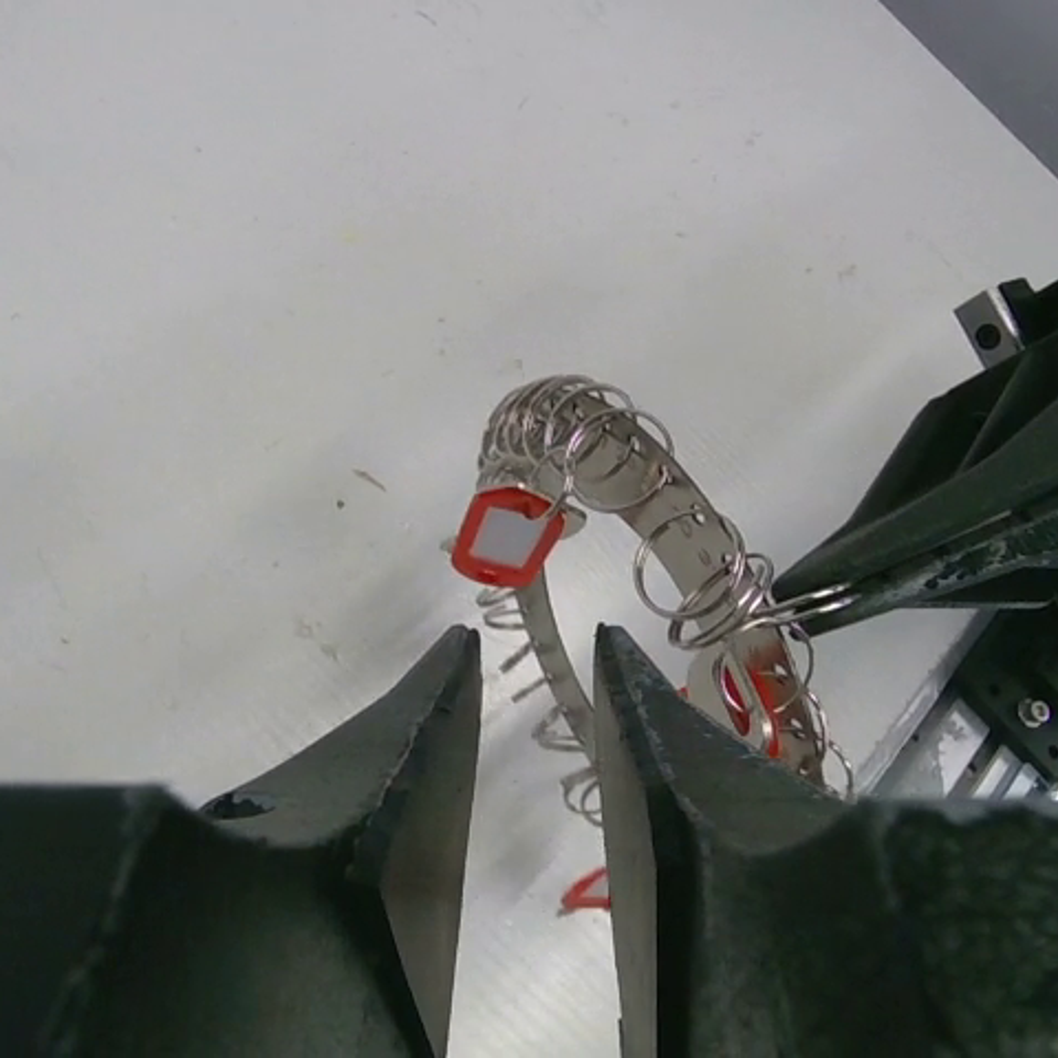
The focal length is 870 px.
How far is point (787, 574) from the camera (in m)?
0.158
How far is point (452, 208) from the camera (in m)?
0.413
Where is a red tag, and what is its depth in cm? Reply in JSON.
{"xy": [508, 538], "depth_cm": 18.2}
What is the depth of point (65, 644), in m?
0.304
